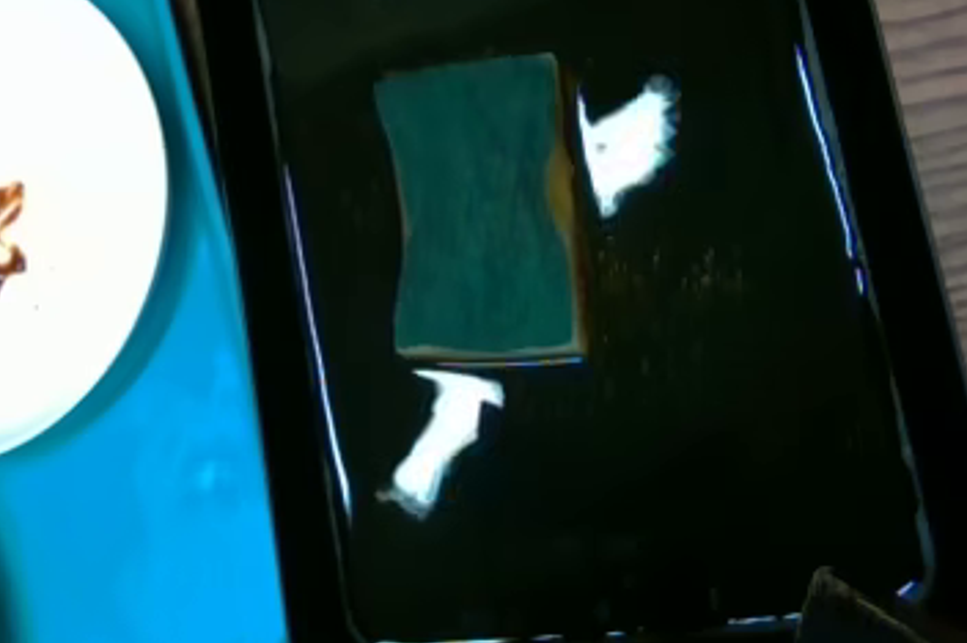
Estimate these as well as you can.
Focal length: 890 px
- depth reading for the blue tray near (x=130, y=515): 31.5 centimetres
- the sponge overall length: 9.0 centimetres
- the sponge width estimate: 4.6 centimetres
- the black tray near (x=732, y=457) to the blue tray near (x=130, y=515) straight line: 20.1 centimetres
